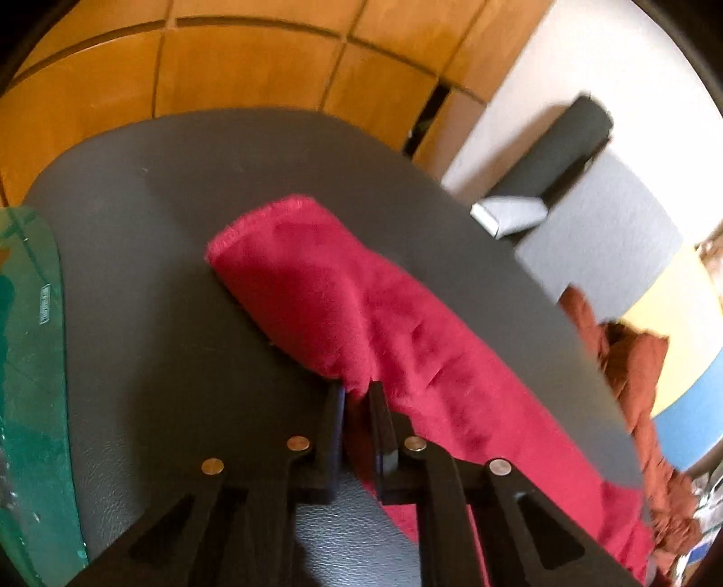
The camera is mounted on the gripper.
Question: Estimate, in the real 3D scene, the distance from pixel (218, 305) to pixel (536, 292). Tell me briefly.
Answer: Roughly 0.319 m in a straight line.

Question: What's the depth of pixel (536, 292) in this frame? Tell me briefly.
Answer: The camera is 0.277 m from pixel (536, 292).

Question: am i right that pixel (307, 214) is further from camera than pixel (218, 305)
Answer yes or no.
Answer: yes

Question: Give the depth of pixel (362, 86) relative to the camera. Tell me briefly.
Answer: Looks like 0.524 m.

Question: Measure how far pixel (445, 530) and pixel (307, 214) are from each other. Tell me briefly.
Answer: Around 0.179 m.

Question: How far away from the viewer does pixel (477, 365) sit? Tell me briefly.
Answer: Somewhere near 0.160 m.

